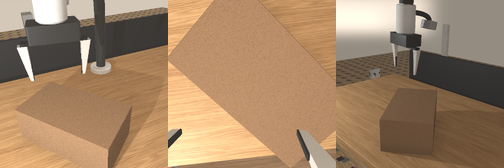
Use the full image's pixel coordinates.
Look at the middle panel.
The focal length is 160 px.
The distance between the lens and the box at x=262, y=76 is 22.1 cm.
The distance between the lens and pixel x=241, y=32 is 21.1 cm.
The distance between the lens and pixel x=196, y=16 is 30.7 cm.
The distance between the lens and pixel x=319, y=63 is 30.5 cm.
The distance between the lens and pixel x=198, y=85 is 23.2 cm.
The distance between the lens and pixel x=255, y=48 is 21.3 cm.
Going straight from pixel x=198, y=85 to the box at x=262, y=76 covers 9.1 cm.
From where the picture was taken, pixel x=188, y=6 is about 30.4 cm away.
